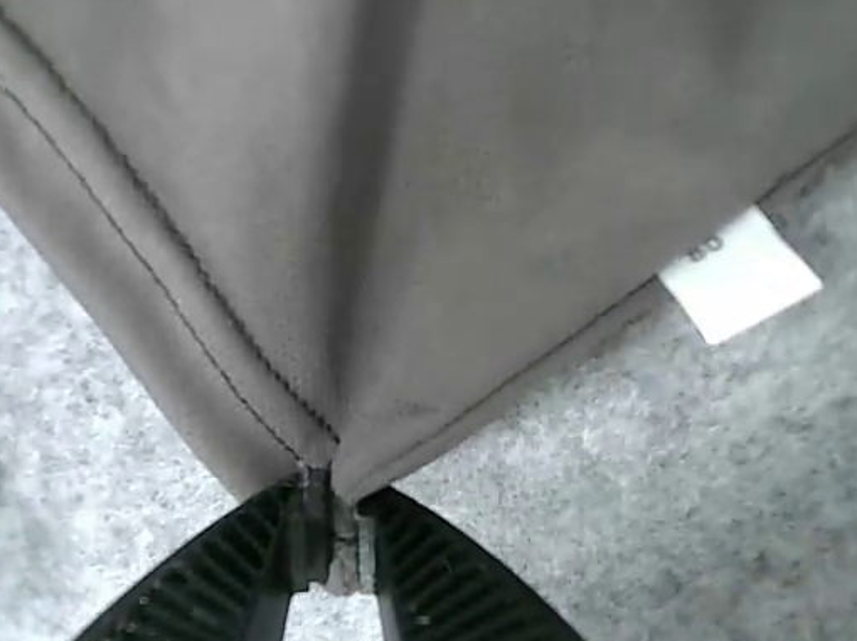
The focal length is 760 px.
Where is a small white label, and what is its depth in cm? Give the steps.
Position in the image: (736, 273)
Opposite edges: (710, 239), (767, 319)
Apparent span = √((767 − 710)² + (319 − 239)²) = 98 px
True span ≈ 1.5 cm
Distance from the camera = focal length × true span ÷ apparent span = 760 × 1.5 ÷ 98 = 11.6 cm
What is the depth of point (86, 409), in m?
0.136
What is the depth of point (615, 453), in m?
0.131
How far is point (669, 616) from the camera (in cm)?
13.9
